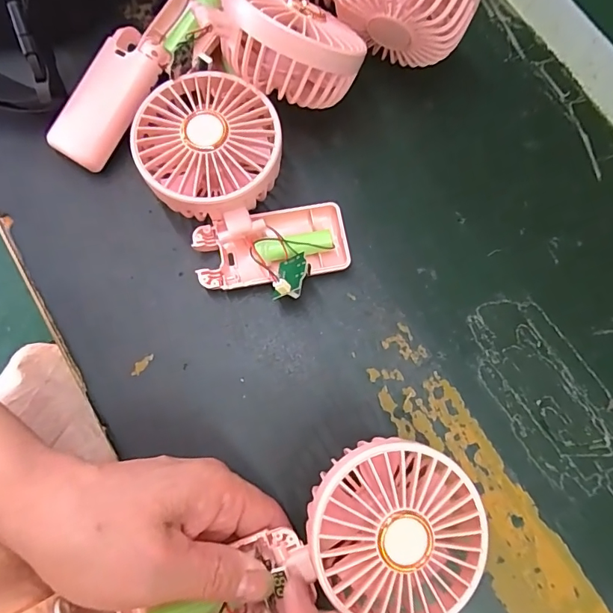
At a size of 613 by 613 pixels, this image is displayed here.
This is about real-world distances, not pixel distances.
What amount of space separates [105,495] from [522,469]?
229 mm

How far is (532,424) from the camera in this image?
0.903 ft

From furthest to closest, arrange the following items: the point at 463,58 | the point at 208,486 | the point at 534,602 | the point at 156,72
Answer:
the point at 463,58
the point at 156,72
the point at 534,602
the point at 208,486

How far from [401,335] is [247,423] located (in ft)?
0.362

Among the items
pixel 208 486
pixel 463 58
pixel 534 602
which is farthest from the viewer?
pixel 463 58

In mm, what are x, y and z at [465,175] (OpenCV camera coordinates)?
(110, -90, 311)

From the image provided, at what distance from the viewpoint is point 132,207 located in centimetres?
30.1

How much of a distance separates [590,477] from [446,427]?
8.8 cm

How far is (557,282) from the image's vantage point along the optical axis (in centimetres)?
29.4

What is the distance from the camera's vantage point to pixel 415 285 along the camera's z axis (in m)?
0.294

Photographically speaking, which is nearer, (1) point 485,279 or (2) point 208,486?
(2) point 208,486

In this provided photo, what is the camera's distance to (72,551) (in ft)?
0.594

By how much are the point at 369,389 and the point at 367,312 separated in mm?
48

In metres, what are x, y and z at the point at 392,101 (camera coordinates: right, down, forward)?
(0.061, -0.146, 0.321)

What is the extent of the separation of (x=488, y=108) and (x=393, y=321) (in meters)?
0.170

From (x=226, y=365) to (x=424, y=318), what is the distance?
129mm

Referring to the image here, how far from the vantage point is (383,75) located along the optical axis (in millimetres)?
325

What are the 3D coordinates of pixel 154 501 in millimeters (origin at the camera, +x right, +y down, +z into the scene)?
(-67, 86, 198)

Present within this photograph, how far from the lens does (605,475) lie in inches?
10.57

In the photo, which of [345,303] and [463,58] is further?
[463,58]

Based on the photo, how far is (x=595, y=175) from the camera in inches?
12.23

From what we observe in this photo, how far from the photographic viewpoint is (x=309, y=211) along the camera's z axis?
0.289 meters

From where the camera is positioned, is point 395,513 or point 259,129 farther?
point 259,129
